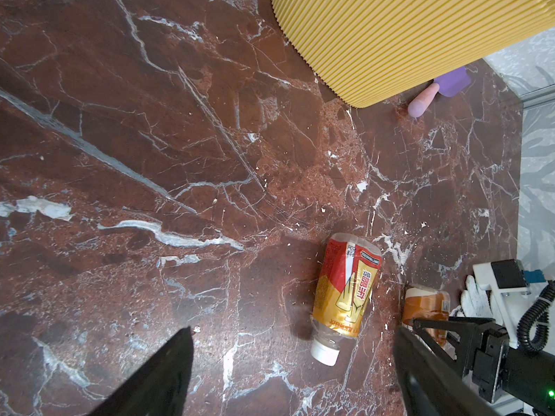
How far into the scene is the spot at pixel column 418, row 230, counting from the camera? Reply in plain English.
0.392 m or so.

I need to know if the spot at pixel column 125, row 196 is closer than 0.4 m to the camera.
yes

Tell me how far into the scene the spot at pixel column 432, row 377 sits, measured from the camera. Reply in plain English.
The camera is 0.066 m from the spot at pixel column 432, row 377.

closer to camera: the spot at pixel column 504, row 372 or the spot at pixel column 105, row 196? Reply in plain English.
The nearer one is the spot at pixel column 105, row 196.

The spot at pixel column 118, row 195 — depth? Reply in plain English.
Its depth is about 0.215 m.

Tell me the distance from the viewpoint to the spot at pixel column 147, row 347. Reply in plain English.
0.220 m from the camera.

